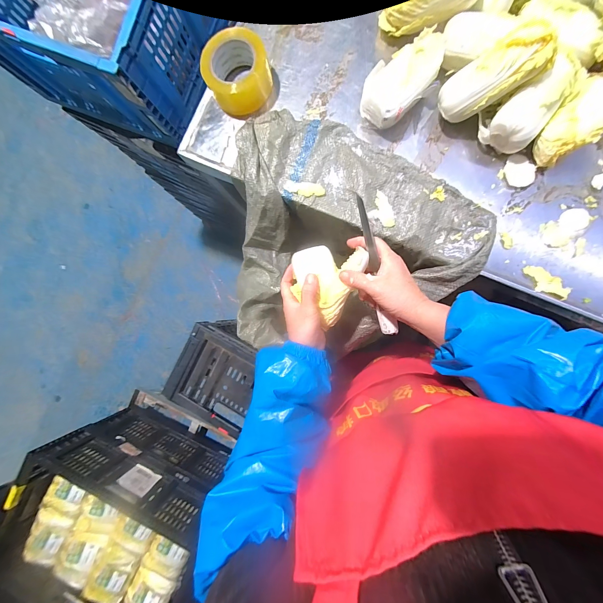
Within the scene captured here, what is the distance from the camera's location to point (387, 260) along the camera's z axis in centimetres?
36.6

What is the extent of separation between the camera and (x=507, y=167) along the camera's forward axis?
0.451m

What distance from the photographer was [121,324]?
53.96 inches

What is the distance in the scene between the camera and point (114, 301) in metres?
1.349

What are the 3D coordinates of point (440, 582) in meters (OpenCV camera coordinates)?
(0.074, 0.151, 0.146)

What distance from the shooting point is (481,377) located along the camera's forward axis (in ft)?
0.958

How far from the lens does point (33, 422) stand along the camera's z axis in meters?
1.340

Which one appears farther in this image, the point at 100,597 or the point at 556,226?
the point at 100,597

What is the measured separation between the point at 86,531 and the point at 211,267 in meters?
1.025

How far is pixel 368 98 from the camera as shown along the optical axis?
44.3 centimetres

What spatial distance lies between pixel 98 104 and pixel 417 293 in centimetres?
72.8

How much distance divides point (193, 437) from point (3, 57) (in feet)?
4.194

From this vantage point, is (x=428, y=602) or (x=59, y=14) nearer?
(x=428, y=602)

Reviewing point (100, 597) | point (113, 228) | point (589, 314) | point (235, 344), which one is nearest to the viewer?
point (589, 314)

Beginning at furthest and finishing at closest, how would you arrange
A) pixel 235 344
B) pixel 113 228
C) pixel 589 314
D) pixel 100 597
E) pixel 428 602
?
pixel 113 228, pixel 100 597, pixel 235 344, pixel 589 314, pixel 428 602

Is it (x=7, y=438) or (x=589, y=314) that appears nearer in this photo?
(x=589, y=314)

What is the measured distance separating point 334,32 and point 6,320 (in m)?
1.859

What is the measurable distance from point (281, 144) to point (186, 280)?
101.7 cm

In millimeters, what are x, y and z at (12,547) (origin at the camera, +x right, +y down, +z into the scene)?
(-980, 836, 929)

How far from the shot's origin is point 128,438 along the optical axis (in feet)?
3.401

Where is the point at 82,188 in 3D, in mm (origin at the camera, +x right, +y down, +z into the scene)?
(-1025, -532, 1282)

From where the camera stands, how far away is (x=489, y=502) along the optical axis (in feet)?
0.498

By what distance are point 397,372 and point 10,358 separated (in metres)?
1.915
